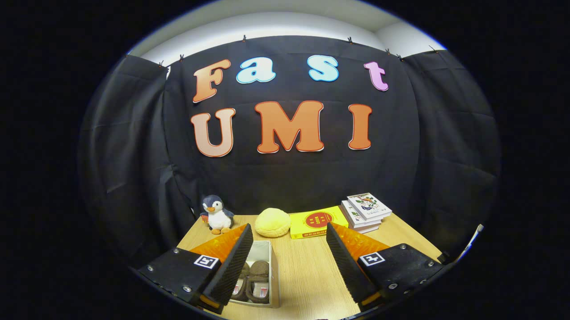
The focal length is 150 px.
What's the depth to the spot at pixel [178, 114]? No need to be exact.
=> Roughly 30 inches.
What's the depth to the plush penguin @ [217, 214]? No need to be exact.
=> Roughly 22 inches.
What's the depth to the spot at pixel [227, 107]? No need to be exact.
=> Roughly 30 inches.
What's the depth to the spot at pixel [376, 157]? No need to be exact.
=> Roughly 32 inches.
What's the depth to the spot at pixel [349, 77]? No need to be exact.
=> Roughly 28 inches.
